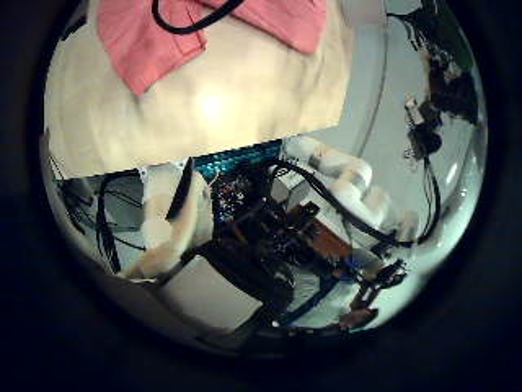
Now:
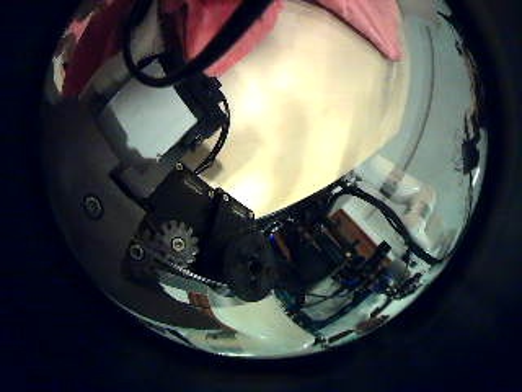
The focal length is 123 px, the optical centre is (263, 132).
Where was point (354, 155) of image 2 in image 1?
[271, 124]
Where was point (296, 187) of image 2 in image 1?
[216, 132]
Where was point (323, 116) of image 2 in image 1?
[228, 84]
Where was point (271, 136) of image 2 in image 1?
[194, 88]
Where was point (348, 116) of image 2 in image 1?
[251, 88]
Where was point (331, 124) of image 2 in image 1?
[236, 90]
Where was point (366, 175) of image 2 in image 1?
[295, 151]
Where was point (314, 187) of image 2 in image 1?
[233, 139]
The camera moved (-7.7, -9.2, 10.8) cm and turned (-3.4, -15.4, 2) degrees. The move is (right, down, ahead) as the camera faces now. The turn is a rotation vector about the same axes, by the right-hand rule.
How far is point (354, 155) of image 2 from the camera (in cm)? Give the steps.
Same point in image 1: (271, 124)
Lens distortion: too large to triangulate
Estimated depth ≈ 21.7 cm
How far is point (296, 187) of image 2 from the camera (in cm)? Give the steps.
Same point in image 1: (216, 132)
Lens distortion: small
Corrected for the turn = (216, 132) rotated by (3.4, 15.4, -2) degrees = (251, 126)
Parallax in y = 126 − 187 = -61 px
Pixels from centre = 126 − 132 = -6 px
Depth = (focal length × move down − pixels from centre × move ahead) ÷ parallax = (123 × (-9.2) − (-6) × 10.8) ÷ (-61) = (-1131.6 − (-64.8)) ÷ (-61) = -1066.8 ÷ (-61) = 17.5 cm
